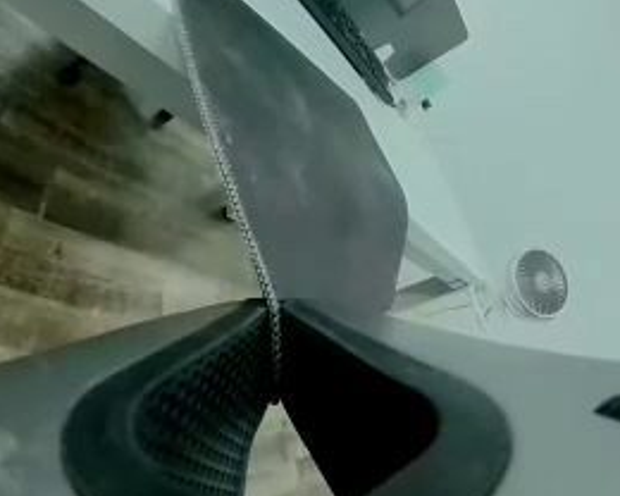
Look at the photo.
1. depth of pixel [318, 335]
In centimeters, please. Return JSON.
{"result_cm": 9.9}
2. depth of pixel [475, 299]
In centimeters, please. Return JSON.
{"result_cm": 68.3}
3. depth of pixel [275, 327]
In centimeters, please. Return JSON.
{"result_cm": 11.2}
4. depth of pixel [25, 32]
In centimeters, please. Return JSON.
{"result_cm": 72.2}
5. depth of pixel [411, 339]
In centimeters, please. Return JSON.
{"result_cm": 9.2}
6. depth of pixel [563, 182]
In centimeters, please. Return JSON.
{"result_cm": 136.7}
